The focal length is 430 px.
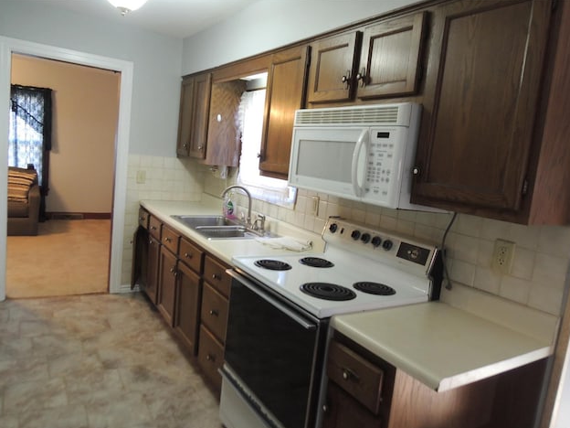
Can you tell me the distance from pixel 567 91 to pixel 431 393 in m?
1.00

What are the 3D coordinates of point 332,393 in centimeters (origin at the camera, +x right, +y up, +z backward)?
(17, -62, -146)

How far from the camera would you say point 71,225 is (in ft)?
21.7

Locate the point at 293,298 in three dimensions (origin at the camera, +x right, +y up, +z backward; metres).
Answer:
(0.03, -0.32, -1.62)

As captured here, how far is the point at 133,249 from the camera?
12.8ft

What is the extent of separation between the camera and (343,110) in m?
1.80

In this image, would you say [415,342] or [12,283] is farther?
[12,283]

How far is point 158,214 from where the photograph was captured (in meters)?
3.30

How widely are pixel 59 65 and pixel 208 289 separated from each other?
587 cm

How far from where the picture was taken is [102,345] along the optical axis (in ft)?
9.45

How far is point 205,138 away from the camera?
11.3 feet

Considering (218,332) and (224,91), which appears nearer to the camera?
(218,332)

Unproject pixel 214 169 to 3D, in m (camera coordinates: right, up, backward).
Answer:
(-0.66, 0.41, -3.94)

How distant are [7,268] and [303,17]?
12.6 ft

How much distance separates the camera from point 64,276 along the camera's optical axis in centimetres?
422

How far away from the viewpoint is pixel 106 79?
7036mm

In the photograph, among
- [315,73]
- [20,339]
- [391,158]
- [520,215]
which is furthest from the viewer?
[20,339]

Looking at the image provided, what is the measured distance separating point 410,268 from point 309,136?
75 cm

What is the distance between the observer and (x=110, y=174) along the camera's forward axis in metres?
7.29

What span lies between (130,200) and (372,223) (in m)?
2.52

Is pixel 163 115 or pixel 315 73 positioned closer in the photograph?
pixel 315 73

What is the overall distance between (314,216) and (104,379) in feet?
5.12

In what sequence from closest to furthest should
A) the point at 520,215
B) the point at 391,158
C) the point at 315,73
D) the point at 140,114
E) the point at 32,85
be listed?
the point at 520,215
the point at 391,158
the point at 315,73
the point at 140,114
the point at 32,85
